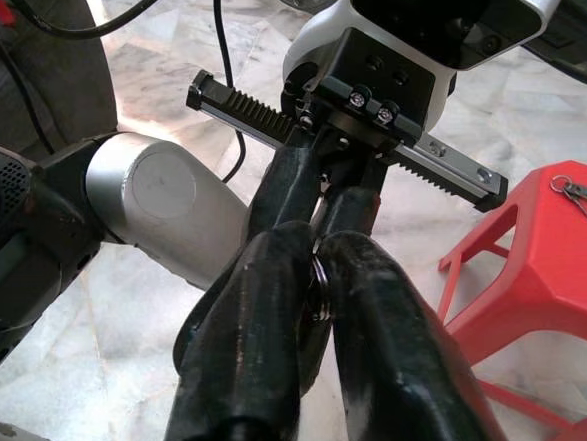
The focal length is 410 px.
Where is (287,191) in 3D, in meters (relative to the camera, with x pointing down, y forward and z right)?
(-0.009, 0.123, -0.002)

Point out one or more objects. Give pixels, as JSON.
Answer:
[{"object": "metal key ring", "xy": [317, 284]}]

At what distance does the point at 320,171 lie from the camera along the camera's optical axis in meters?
0.133

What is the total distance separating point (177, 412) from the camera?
63mm

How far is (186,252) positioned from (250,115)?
0.182m

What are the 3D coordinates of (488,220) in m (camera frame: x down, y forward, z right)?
(0.000, 0.772, 0.379)

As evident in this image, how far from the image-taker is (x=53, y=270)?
0.254 metres

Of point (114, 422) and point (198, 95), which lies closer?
point (198, 95)

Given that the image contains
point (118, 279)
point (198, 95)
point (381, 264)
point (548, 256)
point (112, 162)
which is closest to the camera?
point (381, 264)

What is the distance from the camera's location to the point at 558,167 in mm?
596

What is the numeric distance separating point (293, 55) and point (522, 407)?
877mm

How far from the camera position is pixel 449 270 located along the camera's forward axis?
889mm

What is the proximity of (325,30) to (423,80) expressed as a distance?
3.9 centimetres

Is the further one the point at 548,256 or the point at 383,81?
the point at 548,256

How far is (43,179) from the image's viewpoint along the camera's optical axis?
0.254m

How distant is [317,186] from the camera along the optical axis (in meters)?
0.130

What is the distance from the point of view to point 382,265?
0.074 m

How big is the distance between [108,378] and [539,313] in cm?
81.8
